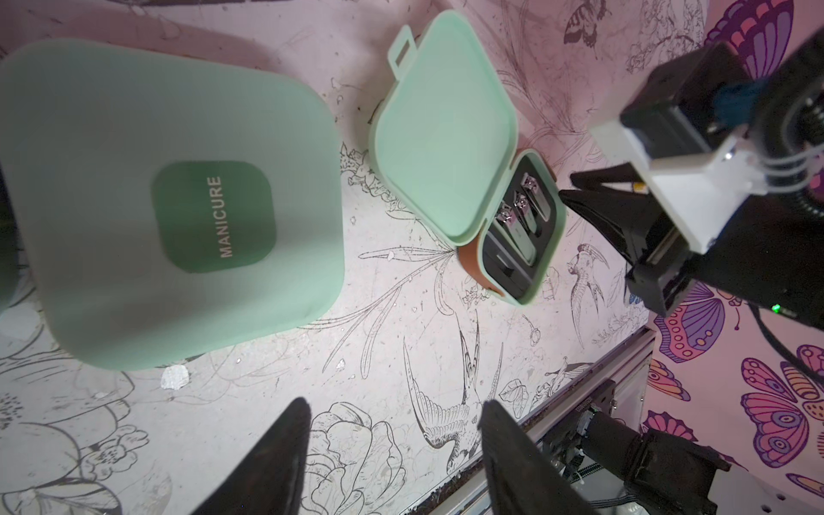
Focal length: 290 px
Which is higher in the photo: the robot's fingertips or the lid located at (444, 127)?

the lid located at (444, 127)

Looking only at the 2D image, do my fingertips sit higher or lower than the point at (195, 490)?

higher

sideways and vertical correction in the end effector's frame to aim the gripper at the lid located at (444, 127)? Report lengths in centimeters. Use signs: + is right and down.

(3.0, -7.2)

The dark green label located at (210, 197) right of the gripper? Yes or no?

no

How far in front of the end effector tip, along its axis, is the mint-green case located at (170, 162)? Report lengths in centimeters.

4.5

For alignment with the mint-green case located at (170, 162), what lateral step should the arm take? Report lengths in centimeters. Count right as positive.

-8.3

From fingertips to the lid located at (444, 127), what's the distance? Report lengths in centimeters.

15.8

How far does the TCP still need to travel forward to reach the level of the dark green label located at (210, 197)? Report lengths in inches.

1.9

